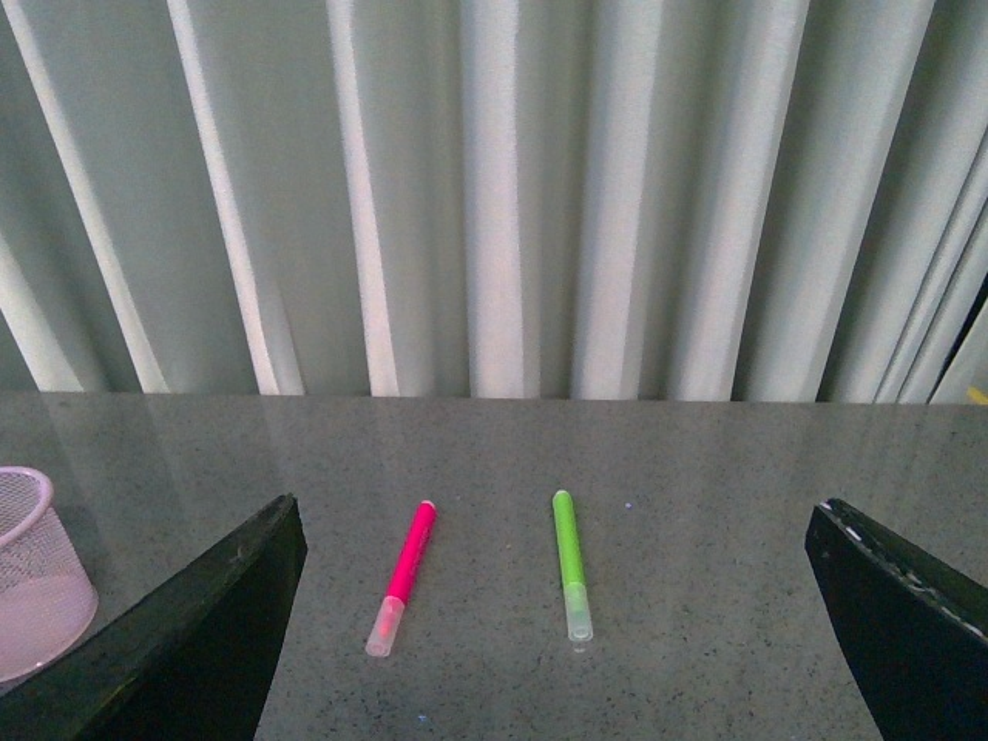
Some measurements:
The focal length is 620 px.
1. To get the pink pen straight ahead of the gripper, up or down in its camera view?
1. up
2. down
2
2. Give the lateral move that would center the gripper on the pink pen.
1. right by 2.9 in
2. left by 2.9 in
2
3. Would the pink pen remain out ahead of the end effector after it moves 19 in forward?
1. Yes
2. No
2
